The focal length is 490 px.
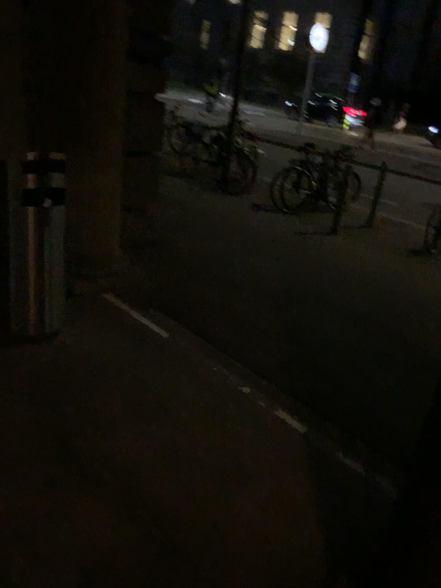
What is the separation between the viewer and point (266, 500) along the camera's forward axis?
193 centimetres

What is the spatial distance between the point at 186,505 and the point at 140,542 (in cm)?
23

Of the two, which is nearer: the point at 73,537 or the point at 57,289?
the point at 73,537

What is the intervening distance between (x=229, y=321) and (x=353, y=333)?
1009mm

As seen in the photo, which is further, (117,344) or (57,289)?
(117,344)

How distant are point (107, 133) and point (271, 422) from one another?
2052 mm

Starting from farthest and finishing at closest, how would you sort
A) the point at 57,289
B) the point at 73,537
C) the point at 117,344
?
the point at 117,344
the point at 57,289
the point at 73,537

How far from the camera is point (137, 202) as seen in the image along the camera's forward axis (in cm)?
487

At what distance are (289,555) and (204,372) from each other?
46.3 inches

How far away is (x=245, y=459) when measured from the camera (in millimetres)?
2131

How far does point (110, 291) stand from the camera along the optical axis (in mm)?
3533

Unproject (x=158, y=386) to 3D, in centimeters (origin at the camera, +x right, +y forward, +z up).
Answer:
(-32, 255, -51)

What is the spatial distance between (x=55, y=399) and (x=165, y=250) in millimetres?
2836

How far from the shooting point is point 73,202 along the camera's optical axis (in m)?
3.38

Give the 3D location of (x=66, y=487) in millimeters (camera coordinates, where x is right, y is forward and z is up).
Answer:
(-582, 1848, -758)

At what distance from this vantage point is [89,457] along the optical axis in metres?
2.01

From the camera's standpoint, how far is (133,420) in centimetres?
226

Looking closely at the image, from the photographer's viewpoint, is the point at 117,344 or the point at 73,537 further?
the point at 117,344

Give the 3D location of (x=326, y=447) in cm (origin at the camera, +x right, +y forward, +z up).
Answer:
(50, 227, -75)

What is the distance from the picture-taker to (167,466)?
2.02m

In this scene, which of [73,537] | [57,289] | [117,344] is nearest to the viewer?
[73,537]

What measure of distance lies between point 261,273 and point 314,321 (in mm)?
1010

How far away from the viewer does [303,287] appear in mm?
4676
